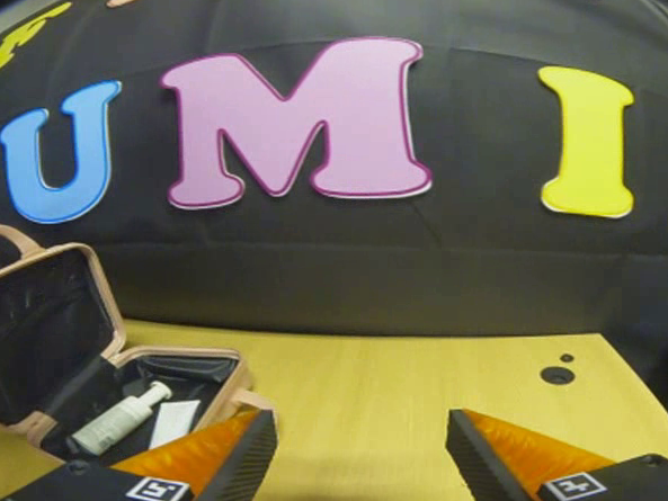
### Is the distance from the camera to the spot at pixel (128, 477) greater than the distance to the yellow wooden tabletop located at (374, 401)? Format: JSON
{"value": false}

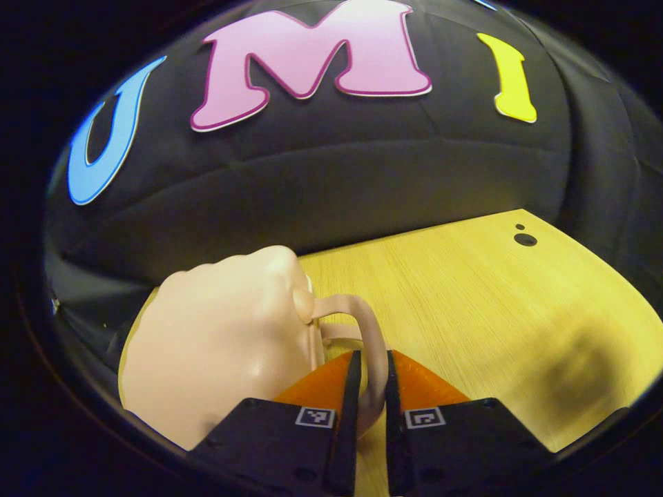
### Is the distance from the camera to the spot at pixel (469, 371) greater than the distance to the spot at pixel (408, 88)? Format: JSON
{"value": false}

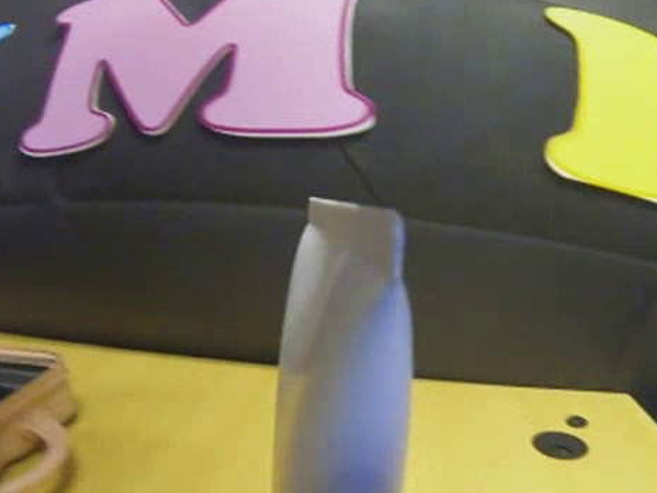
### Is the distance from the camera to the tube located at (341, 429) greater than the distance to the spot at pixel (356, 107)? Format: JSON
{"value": false}

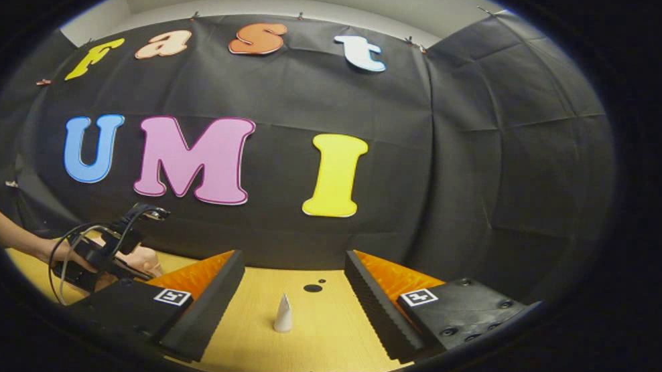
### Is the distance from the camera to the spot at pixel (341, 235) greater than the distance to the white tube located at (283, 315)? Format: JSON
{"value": true}

